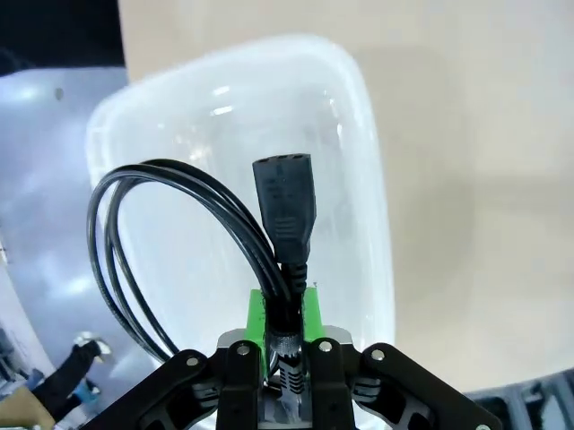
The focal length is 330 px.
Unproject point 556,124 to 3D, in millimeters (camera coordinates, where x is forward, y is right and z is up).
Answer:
(221, 256, 91)

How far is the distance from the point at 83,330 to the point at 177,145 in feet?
7.297

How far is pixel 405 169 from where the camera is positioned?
27.7cm

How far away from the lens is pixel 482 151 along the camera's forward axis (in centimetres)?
25.2

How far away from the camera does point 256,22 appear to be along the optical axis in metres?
0.266

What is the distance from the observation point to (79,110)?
1341 mm

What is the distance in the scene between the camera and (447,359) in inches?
12.79

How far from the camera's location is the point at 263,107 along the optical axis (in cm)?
28.8

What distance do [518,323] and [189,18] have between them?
0.489 m

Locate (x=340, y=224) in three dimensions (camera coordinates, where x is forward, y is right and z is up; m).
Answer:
(0.306, 0.051, -0.004)

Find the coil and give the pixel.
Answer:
[135, 250]

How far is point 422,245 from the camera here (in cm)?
29.4

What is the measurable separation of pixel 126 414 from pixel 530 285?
0.368 m

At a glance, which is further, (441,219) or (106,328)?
(106,328)

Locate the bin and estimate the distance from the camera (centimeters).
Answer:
[360, 179], 29.0 centimeters

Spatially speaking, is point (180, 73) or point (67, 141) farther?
point (67, 141)

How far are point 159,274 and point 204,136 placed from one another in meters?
0.164

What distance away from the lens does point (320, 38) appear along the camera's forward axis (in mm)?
258

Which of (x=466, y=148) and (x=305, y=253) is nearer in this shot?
(x=305, y=253)
